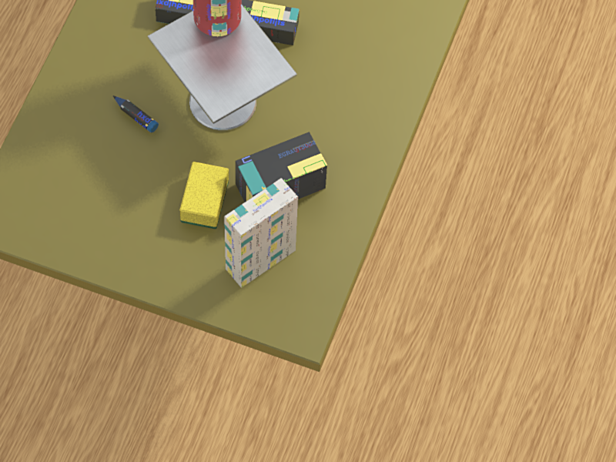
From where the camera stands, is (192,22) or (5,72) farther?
(5,72)

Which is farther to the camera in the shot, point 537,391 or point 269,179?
point 537,391

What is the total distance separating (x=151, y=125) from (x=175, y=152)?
5.5 centimetres

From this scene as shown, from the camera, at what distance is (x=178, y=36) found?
9.624 ft

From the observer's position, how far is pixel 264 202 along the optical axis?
2776mm

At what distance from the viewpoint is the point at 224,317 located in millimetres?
2880

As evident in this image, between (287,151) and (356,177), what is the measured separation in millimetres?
129

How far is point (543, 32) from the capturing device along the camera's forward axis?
13.779 ft

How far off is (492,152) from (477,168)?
48 millimetres

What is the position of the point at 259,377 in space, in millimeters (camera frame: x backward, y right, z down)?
(-3823, -94, 283)

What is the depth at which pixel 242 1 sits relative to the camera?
308.4cm

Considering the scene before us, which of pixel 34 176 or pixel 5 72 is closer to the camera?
pixel 34 176

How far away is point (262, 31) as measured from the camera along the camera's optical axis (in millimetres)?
2941

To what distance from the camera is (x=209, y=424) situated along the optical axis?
3.78 metres

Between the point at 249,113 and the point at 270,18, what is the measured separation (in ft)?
0.52

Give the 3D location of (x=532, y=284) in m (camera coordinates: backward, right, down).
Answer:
(-3.929, 0.445, 0.106)

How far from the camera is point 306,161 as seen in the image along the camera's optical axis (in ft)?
9.57
